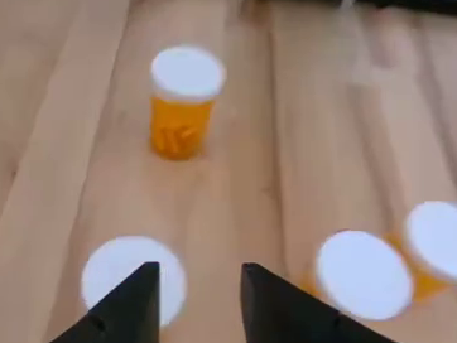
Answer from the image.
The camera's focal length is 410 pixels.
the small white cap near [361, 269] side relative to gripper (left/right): Right
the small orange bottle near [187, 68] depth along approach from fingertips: 16.9 centimeters
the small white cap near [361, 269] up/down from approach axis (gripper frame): 3.8 centimeters down
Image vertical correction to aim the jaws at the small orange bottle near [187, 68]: Up
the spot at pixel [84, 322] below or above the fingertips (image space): Below
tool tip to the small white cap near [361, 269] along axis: 7.3 centimeters
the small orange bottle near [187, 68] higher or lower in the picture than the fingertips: Higher
